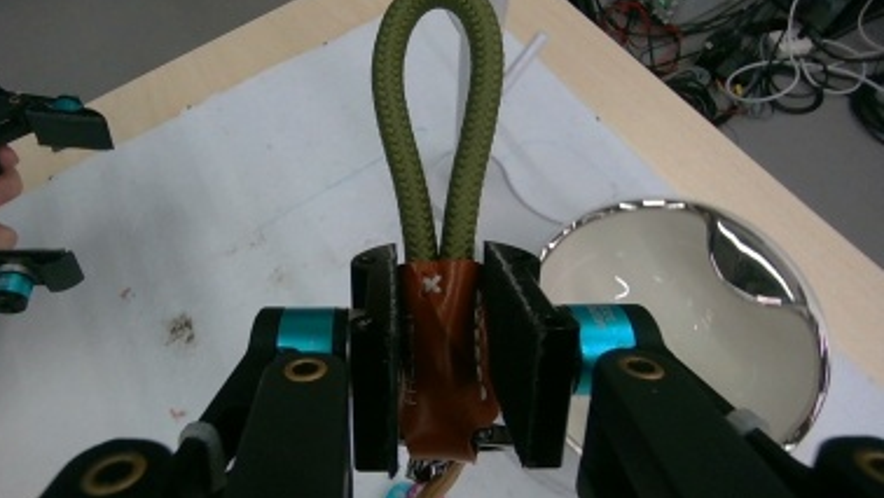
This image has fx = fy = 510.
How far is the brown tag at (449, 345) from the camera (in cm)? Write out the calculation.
Physical size ~ 3.8 cm
Edge pixels: (449, 260), (449, 459)
Apparent size = 459 - 260 = 199 px
Distance = focal length * physical size / apparent size = 510 * 3.8 / 199 = 9.7 cm
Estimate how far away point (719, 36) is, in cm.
116.9
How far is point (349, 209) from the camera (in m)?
0.37
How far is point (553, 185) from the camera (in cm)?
36.0
